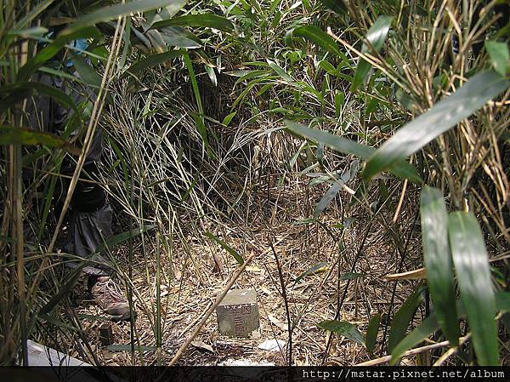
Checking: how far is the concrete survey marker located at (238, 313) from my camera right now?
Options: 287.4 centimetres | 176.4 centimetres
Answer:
287.4 centimetres
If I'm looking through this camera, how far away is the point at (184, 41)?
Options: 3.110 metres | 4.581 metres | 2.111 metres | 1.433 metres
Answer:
2.111 metres
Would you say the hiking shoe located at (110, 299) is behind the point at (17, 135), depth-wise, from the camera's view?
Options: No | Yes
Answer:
Yes
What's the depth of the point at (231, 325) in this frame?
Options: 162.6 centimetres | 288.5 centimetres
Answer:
288.5 centimetres
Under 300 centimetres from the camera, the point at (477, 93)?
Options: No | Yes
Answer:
Yes
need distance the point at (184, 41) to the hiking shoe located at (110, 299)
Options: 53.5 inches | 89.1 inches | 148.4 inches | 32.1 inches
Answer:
53.5 inches
